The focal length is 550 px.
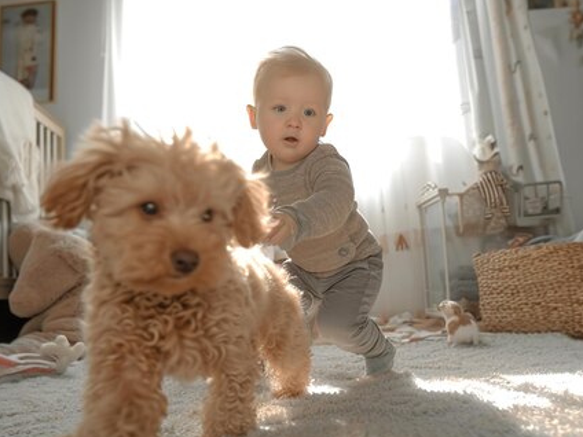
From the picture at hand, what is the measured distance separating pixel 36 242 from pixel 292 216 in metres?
1.74

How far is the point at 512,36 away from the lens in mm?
3188

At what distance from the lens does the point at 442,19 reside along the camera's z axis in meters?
3.33

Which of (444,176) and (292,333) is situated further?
(444,176)

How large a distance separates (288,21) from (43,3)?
5.33ft

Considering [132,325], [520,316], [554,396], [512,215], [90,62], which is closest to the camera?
[132,325]

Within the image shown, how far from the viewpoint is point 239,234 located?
0.92m

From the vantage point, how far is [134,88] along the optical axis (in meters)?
3.40

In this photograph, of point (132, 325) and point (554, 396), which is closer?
point (132, 325)

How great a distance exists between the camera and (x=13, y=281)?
8.89ft

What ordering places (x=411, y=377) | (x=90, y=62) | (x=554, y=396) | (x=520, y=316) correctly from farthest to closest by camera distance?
(x=90, y=62) → (x=520, y=316) → (x=411, y=377) → (x=554, y=396)

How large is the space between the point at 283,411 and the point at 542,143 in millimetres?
2594

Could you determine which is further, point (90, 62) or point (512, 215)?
point (90, 62)

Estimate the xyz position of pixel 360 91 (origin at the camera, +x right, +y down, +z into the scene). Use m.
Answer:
(0.41, -0.75, 3.25)

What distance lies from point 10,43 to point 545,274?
3.44m

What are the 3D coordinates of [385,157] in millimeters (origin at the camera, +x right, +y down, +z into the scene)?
(558, -361, 3246)

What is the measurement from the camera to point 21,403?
4.17 ft

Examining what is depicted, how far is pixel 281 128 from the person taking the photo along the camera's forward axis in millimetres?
1393

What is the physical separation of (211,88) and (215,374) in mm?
2679

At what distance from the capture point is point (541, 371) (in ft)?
4.62

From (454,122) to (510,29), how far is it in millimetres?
614

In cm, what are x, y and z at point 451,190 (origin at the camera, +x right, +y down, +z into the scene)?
(95, -17, 323)

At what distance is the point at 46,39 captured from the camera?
11.9ft
